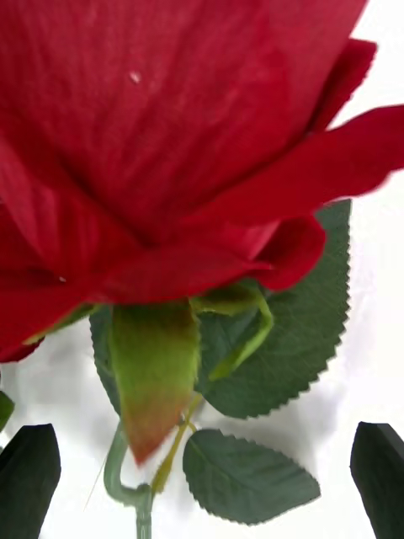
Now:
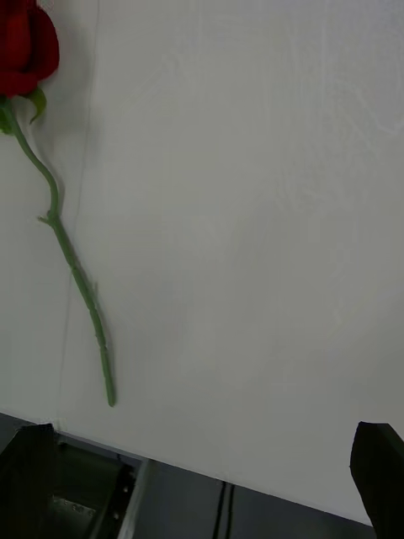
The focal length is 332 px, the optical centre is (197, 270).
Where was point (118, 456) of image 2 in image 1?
out of view
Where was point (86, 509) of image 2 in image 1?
out of view
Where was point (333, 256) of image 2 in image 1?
out of view
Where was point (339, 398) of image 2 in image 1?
out of view
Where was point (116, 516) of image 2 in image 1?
out of view
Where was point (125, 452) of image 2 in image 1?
out of view
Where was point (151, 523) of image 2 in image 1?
out of view
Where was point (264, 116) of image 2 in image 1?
out of view
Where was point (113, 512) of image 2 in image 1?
out of view
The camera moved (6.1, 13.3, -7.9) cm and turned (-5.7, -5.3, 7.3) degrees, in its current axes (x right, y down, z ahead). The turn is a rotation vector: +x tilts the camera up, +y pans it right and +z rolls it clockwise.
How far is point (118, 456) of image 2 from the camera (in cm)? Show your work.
Match in image 1: out of view, so can't triangulate
Estimated depth ≈ 56.1 cm
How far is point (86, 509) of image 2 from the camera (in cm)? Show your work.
Match in image 1: out of view, so can't triangulate
Estimated depth ≈ 44.0 cm
